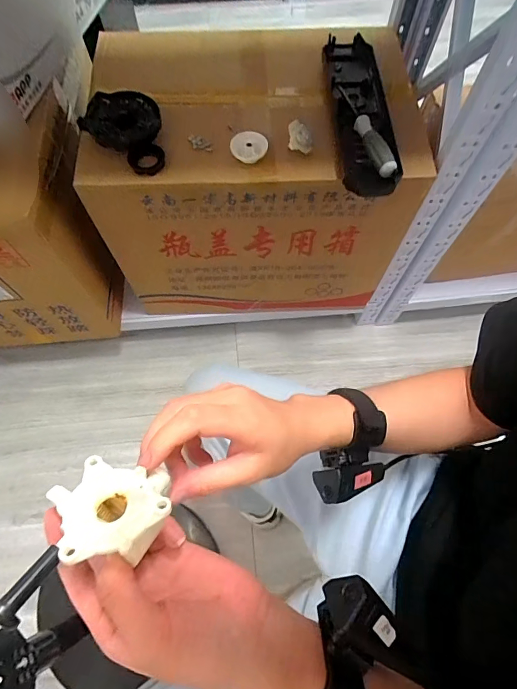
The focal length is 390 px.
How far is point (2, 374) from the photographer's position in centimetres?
114.9

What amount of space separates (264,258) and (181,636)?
70.9 centimetres

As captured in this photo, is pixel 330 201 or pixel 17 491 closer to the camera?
pixel 330 201

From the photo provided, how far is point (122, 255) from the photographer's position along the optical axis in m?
0.808

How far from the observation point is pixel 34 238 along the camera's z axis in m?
0.656

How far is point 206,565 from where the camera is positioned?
0.256 m

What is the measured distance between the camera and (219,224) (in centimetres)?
71.9

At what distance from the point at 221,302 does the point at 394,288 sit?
1.419ft

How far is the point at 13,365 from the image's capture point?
1159 millimetres

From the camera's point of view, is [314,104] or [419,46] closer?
[314,104]

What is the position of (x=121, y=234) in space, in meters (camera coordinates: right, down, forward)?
(-0.261, -0.209, 0.744)

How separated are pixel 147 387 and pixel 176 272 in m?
0.400

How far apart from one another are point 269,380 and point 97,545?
92.4 cm

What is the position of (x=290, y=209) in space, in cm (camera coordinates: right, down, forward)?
(5.5, -23.4, 67.8)

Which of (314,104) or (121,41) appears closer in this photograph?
(314,104)

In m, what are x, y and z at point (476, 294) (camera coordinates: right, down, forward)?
(0.576, -0.133, 1.032)

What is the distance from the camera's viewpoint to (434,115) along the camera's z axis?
0.897m

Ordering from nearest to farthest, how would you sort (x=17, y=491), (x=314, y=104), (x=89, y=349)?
(x=314, y=104), (x=17, y=491), (x=89, y=349)

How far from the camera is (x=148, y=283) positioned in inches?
35.84

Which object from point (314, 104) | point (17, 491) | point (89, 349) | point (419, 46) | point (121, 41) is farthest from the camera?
point (89, 349)

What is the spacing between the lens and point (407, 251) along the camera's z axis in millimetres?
822

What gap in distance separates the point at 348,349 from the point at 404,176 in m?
0.615

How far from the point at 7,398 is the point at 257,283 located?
0.803 m
